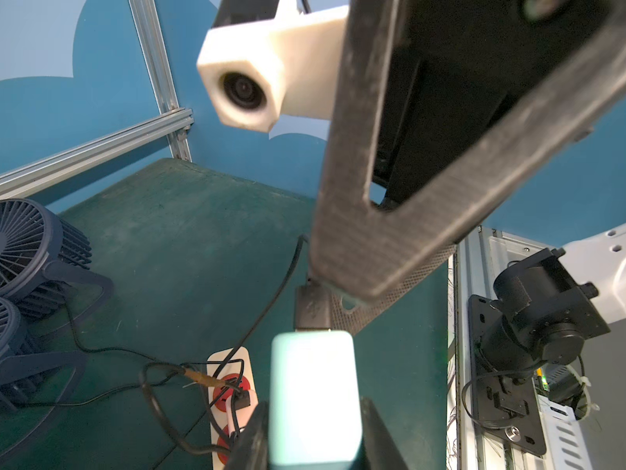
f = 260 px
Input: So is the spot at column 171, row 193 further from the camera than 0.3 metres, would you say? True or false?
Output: true
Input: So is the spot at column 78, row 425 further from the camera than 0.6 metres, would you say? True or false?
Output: false
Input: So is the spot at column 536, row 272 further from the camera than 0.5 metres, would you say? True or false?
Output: false
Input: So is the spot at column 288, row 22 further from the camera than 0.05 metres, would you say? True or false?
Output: true
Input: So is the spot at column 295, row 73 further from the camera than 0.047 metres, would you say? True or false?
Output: true
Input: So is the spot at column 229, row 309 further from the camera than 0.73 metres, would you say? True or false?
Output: false
